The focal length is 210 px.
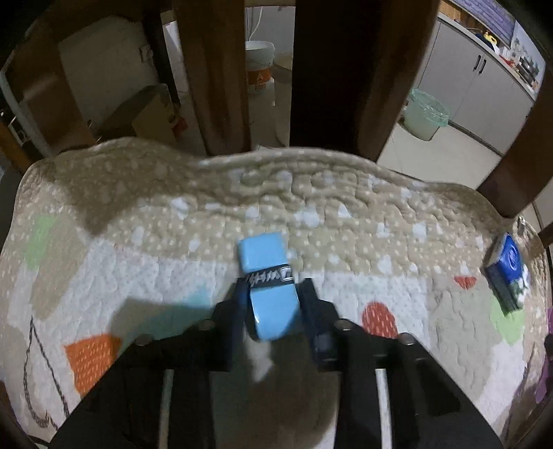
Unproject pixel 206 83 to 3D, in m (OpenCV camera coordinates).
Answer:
(-0.032, -0.069, 0.079)

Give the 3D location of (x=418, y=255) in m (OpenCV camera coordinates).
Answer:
(0.112, 0.020, 0.139)

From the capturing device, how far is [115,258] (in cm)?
13.6

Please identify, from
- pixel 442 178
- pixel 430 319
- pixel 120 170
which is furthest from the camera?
pixel 442 178

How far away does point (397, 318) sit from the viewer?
117mm

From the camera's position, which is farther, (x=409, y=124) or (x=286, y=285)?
(x=409, y=124)

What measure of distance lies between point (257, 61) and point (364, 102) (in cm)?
101.3

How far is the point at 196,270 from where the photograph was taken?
133 mm

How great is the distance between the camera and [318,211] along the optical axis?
0.482ft

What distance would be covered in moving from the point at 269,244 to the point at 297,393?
0.092 metres

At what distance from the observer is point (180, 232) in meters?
0.145

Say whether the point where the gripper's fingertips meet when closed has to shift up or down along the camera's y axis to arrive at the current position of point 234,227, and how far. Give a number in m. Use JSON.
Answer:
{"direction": "up", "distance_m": 0.036}

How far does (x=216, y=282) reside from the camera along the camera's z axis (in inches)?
5.08

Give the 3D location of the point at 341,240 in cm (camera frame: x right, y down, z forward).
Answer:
(4.5, 0.8, 14.1)

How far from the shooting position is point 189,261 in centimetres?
13.6

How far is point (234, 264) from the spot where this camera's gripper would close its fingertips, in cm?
2.9

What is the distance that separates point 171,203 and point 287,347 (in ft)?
0.424

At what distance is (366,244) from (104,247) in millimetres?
213

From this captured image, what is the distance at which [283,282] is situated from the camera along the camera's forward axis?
0.374ft

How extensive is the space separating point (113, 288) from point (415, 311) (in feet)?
0.739

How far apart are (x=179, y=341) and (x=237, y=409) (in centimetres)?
6.6

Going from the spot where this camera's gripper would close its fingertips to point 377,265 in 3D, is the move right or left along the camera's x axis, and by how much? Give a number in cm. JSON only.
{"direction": "right", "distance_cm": 7.2}

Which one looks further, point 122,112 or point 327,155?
point 122,112

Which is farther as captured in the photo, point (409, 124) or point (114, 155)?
point (409, 124)

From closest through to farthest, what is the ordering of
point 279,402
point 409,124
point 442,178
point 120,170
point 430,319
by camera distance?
point 279,402 → point 430,319 → point 120,170 → point 442,178 → point 409,124

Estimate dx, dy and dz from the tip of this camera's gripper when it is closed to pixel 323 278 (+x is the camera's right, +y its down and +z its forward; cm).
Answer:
(3.1, -0.3, 0.0)

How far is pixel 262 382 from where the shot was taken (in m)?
0.098
